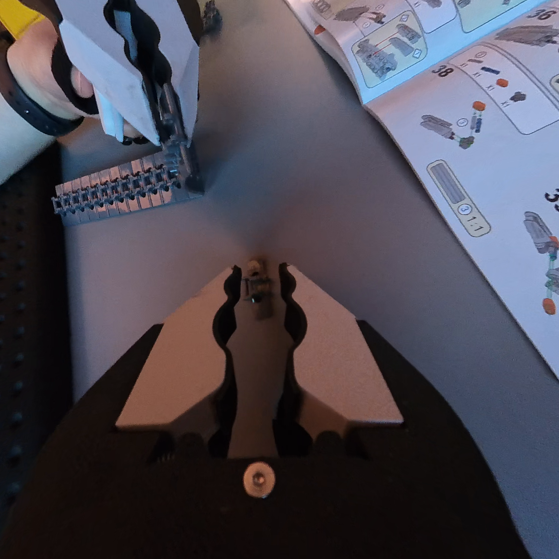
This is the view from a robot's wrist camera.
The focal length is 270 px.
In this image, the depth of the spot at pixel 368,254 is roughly 15.7 centimeters.
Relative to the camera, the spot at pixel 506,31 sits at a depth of 17.0 centimeters.
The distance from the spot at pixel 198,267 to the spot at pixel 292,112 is 13.4 centimeters.
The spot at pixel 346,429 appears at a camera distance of 6.3 centimeters.
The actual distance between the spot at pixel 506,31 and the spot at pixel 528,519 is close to 24.4 centimeters.
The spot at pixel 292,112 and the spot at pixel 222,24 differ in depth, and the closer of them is the spot at pixel 292,112.
